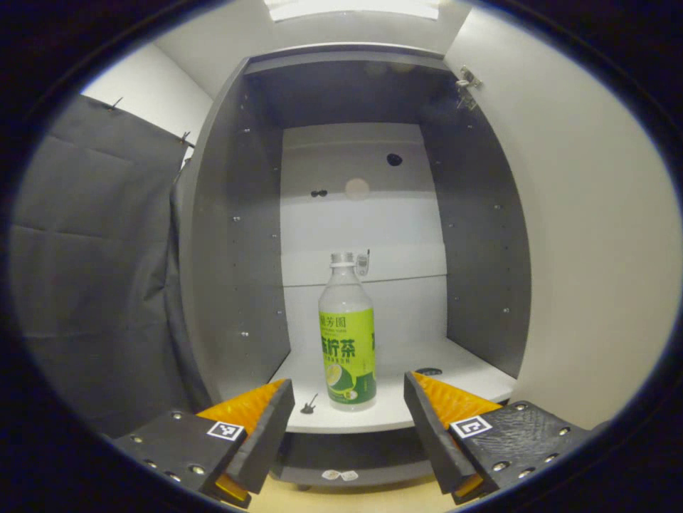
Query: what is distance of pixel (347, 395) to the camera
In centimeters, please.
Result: around 23.1 cm
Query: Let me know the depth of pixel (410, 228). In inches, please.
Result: around 19.9 in
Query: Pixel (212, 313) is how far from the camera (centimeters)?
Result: around 20.7 cm
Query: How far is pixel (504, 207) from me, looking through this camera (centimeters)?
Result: around 25.5 cm
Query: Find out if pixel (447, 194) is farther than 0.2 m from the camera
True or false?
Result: true
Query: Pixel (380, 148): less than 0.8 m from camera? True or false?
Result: true
